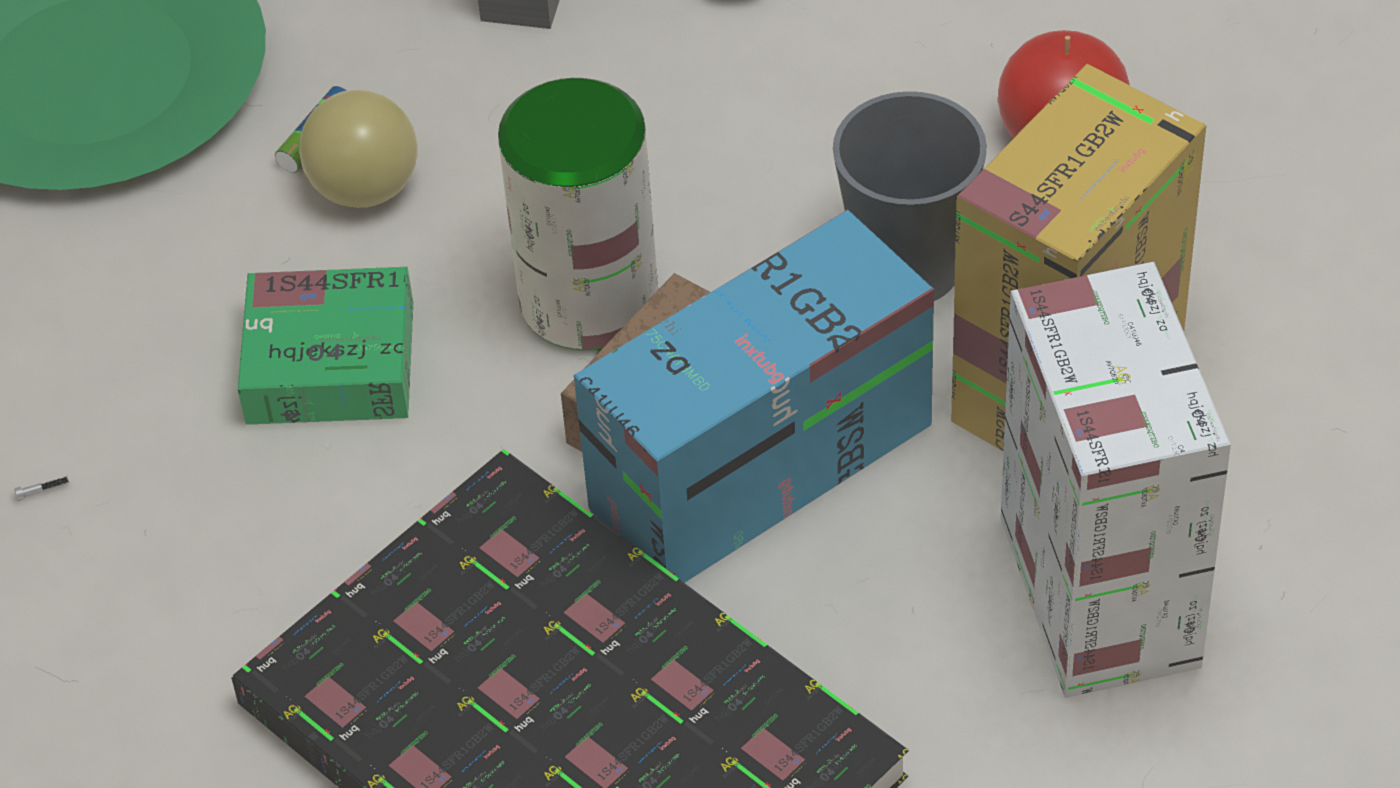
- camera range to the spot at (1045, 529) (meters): 1.4
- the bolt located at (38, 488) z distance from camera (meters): 1.5
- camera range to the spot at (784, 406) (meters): 1.5
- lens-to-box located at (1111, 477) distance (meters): 1.3
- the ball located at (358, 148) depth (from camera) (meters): 1.6
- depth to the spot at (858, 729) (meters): 1.4
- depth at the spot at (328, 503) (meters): 1.5
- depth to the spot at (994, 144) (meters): 1.7
